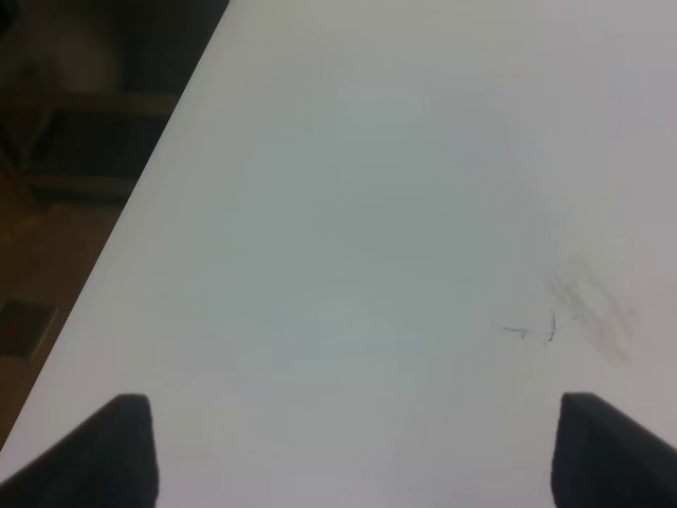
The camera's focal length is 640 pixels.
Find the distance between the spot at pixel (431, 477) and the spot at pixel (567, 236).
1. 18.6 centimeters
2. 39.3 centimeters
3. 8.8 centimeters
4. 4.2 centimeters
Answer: 1
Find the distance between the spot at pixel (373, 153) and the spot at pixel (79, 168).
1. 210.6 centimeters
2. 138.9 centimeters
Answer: 2
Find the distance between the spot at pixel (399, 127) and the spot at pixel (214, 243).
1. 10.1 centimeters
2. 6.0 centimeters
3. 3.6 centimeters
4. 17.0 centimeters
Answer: 4
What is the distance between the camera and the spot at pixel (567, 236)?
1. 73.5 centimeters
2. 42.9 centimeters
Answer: 2
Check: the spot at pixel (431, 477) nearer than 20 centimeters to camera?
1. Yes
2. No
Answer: 2
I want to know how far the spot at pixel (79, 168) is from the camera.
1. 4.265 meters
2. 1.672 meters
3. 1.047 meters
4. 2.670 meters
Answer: 2
